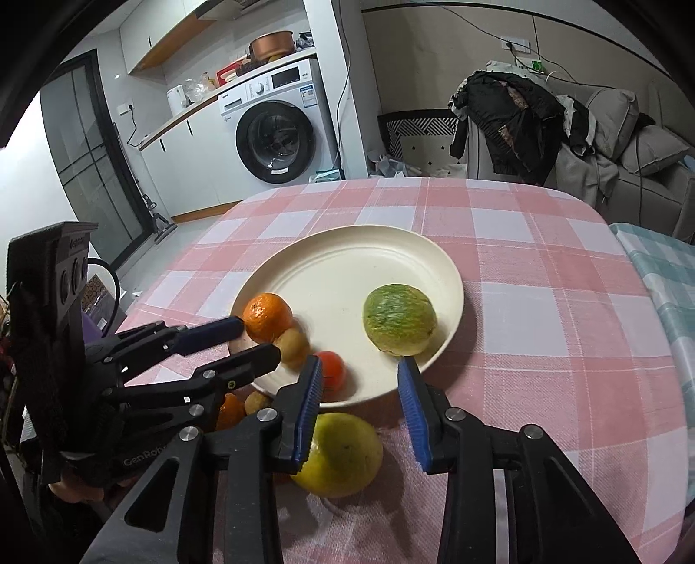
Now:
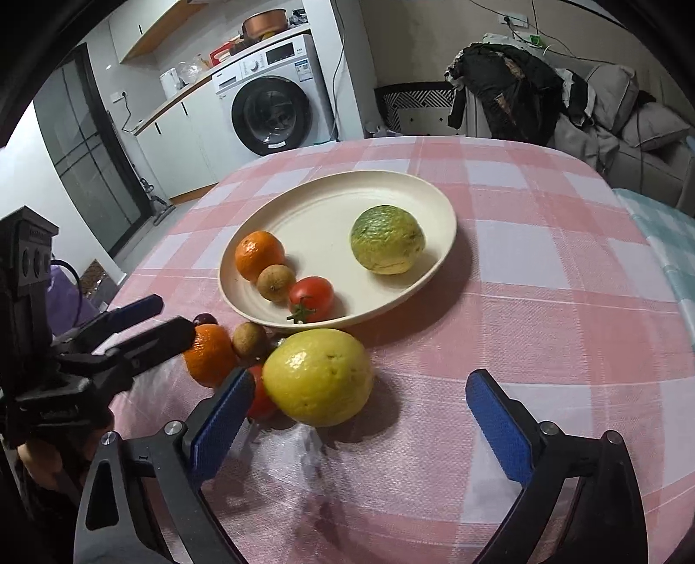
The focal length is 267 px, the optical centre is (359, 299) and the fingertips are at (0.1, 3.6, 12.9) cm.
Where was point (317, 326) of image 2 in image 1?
[331, 408]
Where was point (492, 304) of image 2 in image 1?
[493, 377]
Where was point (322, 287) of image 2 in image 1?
[334, 364]
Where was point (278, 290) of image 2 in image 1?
[289, 360]
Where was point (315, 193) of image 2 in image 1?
[322, 246]
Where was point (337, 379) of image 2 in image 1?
[353, 465]
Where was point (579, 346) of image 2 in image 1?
[572, 415]
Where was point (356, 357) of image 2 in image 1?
[369, 444]
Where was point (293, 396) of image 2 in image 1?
[314, 478]
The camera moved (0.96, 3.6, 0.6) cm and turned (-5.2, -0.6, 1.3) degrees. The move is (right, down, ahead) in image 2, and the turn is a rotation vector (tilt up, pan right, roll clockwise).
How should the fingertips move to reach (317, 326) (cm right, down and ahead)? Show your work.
In image 1: (331, 408)
Lens distortion: too large to triangulate
Depth ≈ 15.5 cm
Right of the camera = (x − centre x) × depth ÷ focal length = (317 − 359) × 15.5 ÷ 267 = -2.4 cm
Down from the camera = (y − centre y) × depth ÷ focal length = (326 − 299) × 15.5 ÷ 267 = 1.6 cm
Offset = (right, down, depth) − fingertips = (-2.4, 1.6, 15.5) − (0.1, 3.6, 12.9) = (-2.5, -2.0, 2.6) cm
Between the fingers? no
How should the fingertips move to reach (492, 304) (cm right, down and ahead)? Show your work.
In image 1: (493, 377)
Lens distortion: too large to triangulate
Depth ≈ 17.3 cm
Right of the camera ≈ 9.4 cm
Down from the camera ≈ 0.3 cm
Offset = (right, down, depth) − fingertips = (9.4, 0.3, 17.3) − (0.1, 3.6, 12.9) = (9.3, -3.3, 4.4) cm
Between the fingers? no
